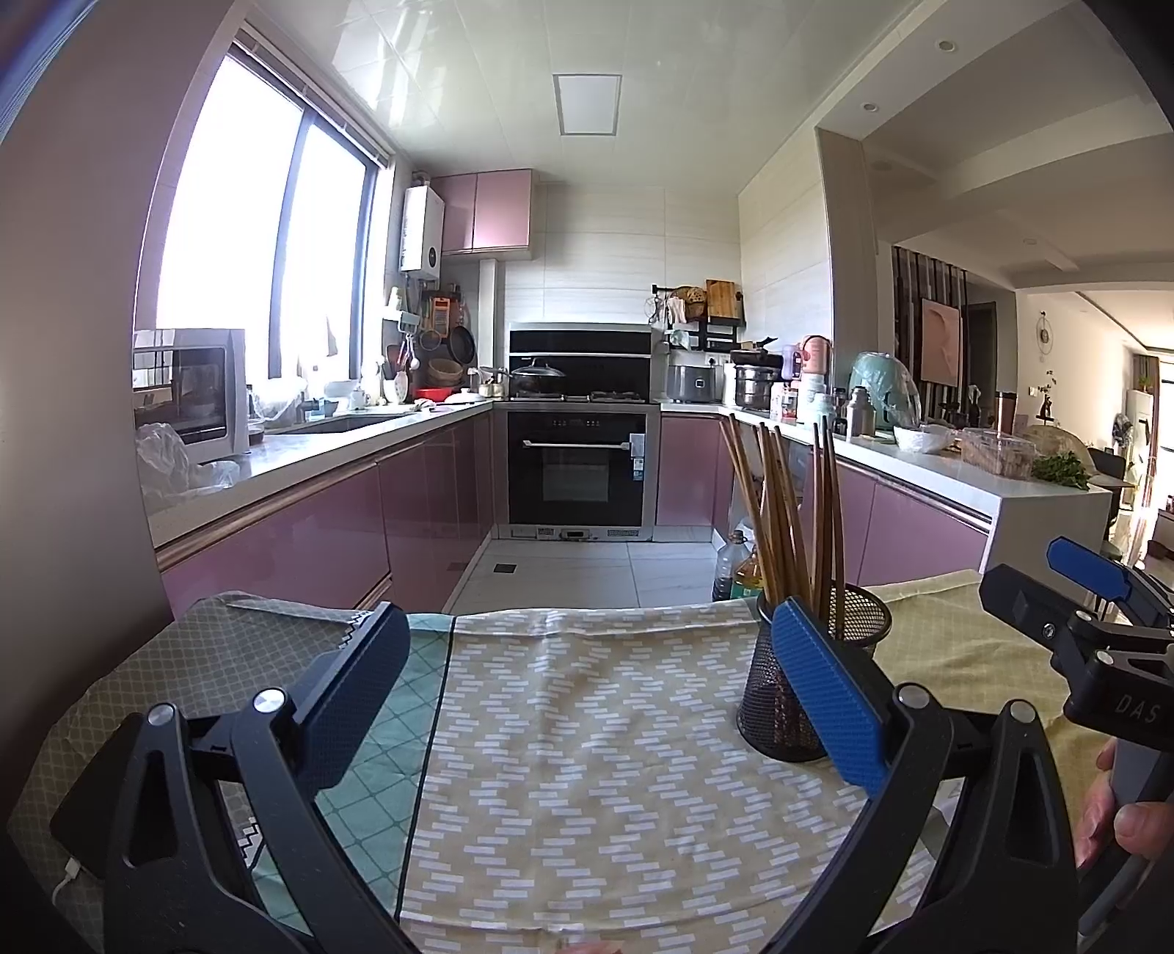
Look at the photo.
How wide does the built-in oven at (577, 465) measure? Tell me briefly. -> 0.87 metres or so.
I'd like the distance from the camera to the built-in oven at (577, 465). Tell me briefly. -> That's 2.47 metres.
